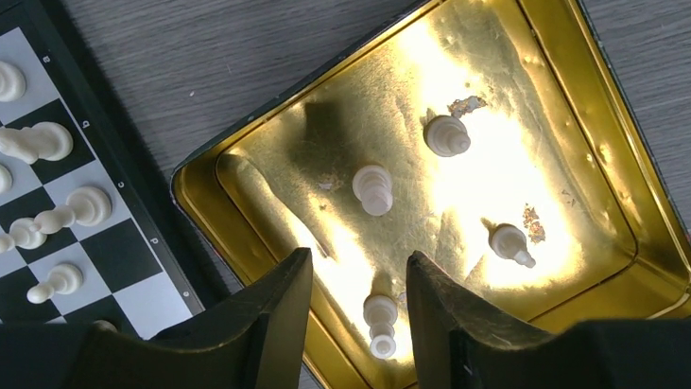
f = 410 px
**How far does the TCP still need to travel forward to reach the level of the white pawn near (64, 277)? Answer in a sentence.**
Along the tool axis, the white pawn near (64, 277) sits beyond the tool tip by 0.9 inches.

**fingertips to the gold tray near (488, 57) under 3 inches?**
Nope.

**How far should you strafe to line up with the white pawn near (64, 277)? Answer in a sentence.**
Measured sideways from the fingers, the position of the white pawn near (64, 277) is 5.8 inches left.

